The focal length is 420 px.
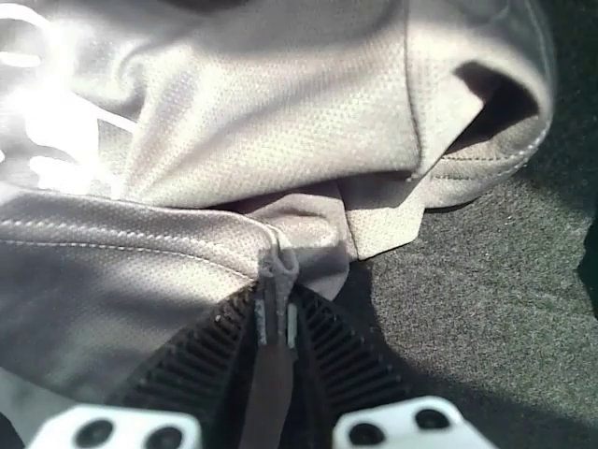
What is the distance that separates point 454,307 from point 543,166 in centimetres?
6.1

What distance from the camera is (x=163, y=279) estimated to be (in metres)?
0.14

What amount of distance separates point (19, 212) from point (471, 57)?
137 millimetres

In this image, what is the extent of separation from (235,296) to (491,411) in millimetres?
133

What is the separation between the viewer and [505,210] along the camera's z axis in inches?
6.11

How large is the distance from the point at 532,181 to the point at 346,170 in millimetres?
78

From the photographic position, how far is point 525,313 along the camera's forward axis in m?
0.17

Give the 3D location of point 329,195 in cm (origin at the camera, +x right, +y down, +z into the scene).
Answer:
(1.1, -0.8, 13.4)

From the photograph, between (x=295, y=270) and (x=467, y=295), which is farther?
(x=467, y=295)

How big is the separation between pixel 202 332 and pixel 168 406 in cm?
2.4

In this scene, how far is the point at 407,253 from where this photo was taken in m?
0.16

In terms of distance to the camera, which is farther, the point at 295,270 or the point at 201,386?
the point at 295,270

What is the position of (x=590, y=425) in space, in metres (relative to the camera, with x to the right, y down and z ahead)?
(0.130, 0.090, 0.184)

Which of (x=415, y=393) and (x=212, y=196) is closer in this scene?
(x=415, y=393)

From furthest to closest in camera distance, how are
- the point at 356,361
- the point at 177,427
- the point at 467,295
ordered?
the point at 467,295 → the point at 356,361 → the point at 177,427

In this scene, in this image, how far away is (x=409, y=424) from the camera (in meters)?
0.07

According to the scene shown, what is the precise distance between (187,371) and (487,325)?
0.419 ft

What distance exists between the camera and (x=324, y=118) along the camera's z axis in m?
0.11

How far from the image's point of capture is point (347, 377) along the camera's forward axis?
0.294 feet

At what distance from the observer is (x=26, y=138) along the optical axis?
5.39 inches

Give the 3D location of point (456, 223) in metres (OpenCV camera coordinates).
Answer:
(0.060, 0.002, 0.157)

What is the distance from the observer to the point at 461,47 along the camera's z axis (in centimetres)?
10.3

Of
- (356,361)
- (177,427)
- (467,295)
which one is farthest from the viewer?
(467,295)
